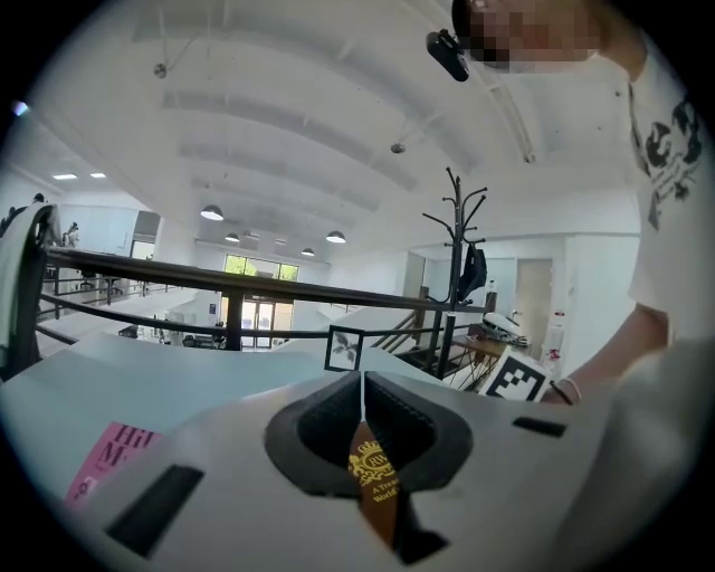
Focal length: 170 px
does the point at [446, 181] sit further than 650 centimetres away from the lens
No.
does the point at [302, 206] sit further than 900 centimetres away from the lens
No.
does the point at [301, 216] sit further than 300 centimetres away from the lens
Yes.
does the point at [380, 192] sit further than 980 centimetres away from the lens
No.
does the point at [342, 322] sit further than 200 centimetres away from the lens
Yes.
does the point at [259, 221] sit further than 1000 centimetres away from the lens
No.
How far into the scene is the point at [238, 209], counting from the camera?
469 centimetres.
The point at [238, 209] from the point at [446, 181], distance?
625 centimetres.
